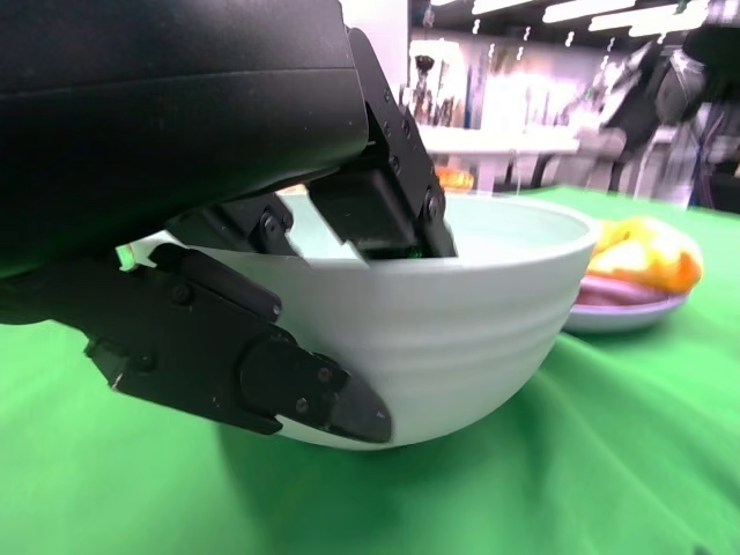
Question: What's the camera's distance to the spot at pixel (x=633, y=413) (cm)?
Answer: 21.6

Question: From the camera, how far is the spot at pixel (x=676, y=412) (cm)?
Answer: 21.4

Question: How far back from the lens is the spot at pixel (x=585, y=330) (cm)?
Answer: 31.7

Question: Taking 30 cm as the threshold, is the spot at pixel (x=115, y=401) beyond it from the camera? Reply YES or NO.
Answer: NO

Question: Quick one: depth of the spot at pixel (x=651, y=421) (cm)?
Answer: 21.0

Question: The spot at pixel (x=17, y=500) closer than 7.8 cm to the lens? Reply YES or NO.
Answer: NO

